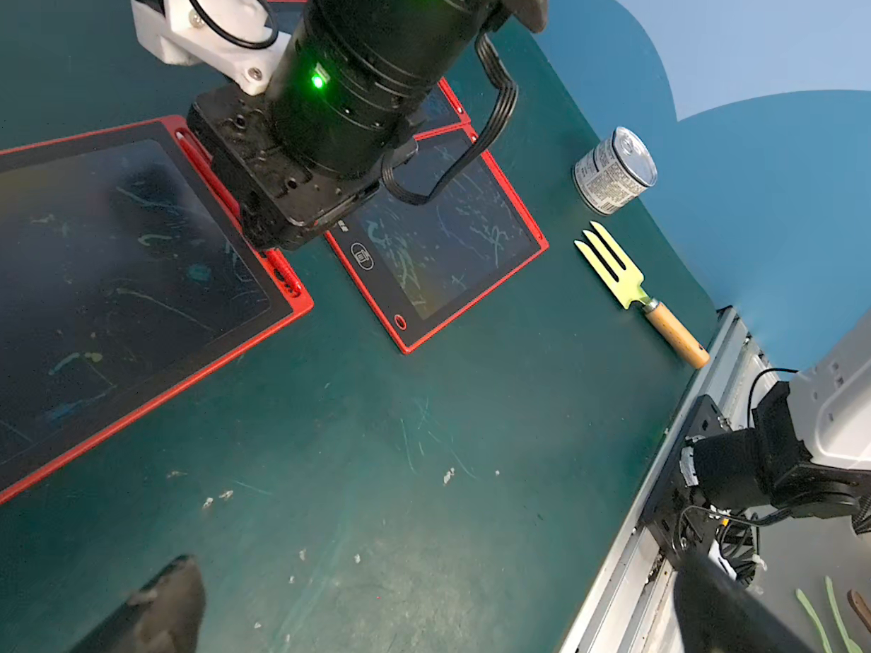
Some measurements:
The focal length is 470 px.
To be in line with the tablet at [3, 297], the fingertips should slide 19.7 cm left.
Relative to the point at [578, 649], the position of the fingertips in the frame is higher.
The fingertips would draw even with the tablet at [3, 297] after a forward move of 12.7 cm.
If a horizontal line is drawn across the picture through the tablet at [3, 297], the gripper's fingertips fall below it.
